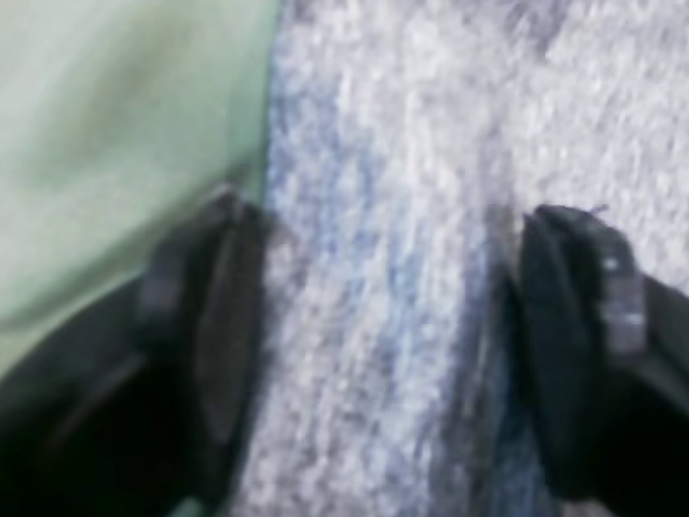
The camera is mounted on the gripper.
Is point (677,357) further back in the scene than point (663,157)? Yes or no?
No.
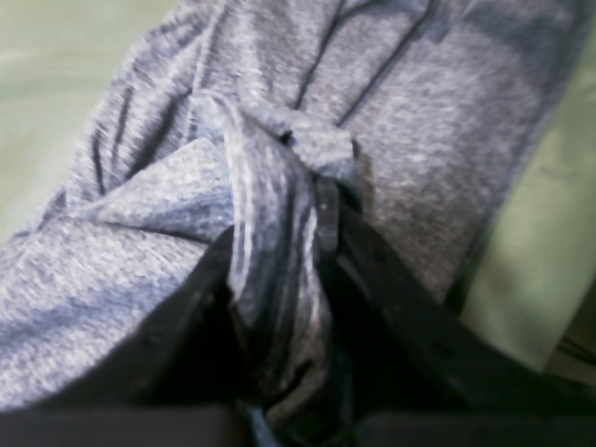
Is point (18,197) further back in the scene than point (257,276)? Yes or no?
Yes.
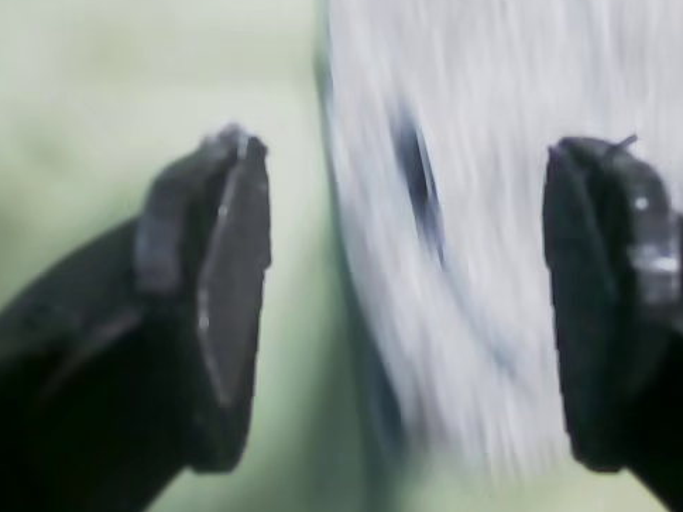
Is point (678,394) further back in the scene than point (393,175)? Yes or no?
No.
